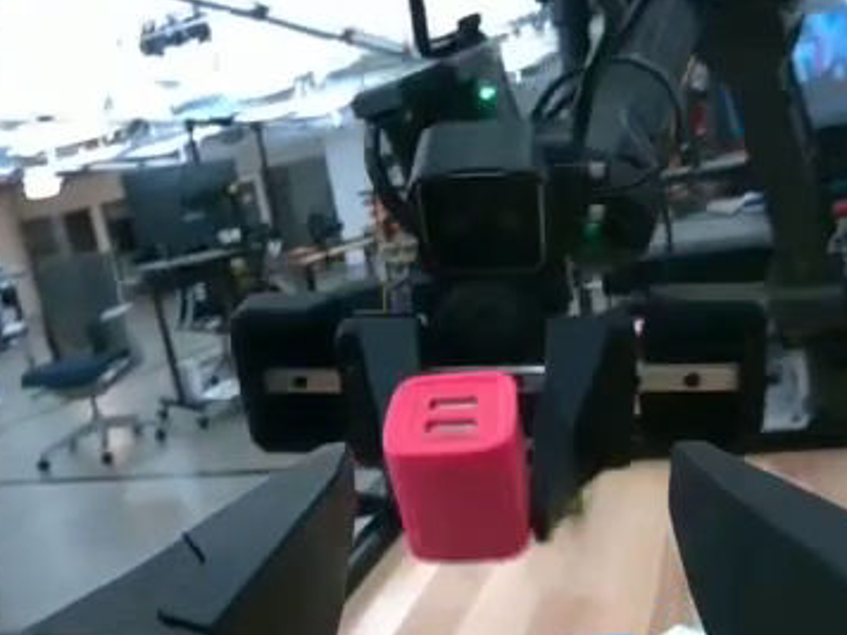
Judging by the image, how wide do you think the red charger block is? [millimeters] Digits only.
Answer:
32
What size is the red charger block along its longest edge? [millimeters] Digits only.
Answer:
46
